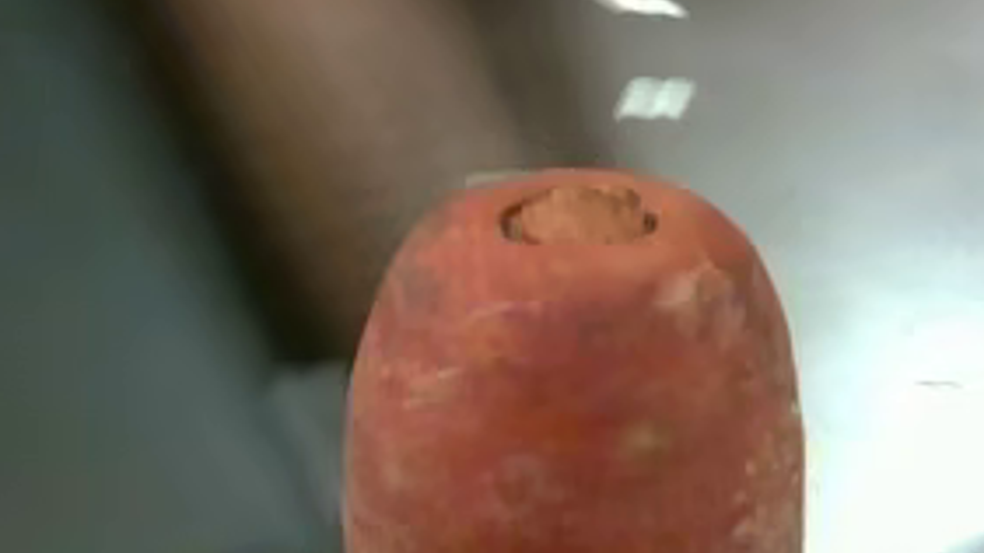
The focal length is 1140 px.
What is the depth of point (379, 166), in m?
0.180
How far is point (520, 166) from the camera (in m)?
0.176
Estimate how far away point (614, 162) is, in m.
0.175
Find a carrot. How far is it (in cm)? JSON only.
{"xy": [572, 446], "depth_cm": 6.3}
